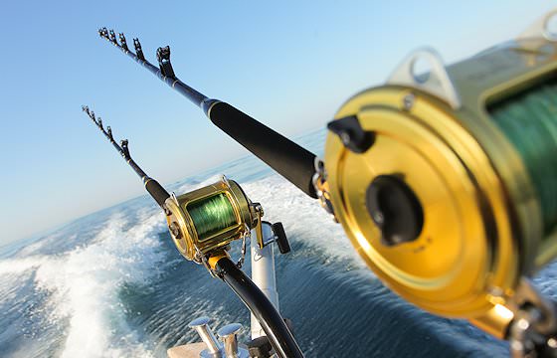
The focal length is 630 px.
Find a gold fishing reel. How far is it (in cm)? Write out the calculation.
Pixel: (211, 219)
Edge pixels: (170, 233), (259, 204)
Size in the image = √((259 − 170)² + (233 − 204)²) = 94 px
True size ≈ 15.7 cm
Distance = focal length × true size / size in the image = 630 × 15.7 / 94 = 105.2 cm
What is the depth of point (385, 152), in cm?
55.5
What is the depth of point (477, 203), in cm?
50.9
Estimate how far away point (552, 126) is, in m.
0.542
